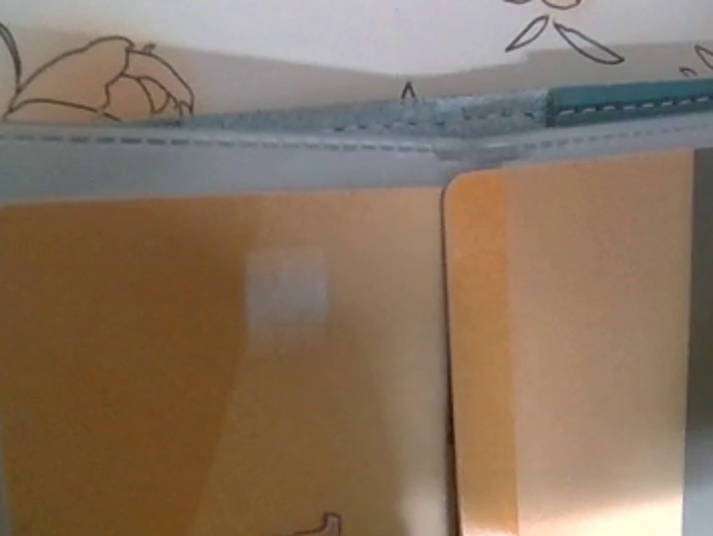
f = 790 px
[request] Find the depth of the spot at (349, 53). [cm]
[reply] 8.8 centimeters or so.
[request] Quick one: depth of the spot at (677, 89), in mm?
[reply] Roughly 107 millimeters.
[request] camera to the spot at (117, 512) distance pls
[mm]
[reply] Close to 75 millimeters.
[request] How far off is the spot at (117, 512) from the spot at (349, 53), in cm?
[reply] Around 5.4 centimeters, point to point.
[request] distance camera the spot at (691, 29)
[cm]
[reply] Maybe 10.7 centimeters.
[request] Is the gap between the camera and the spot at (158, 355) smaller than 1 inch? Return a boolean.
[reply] False
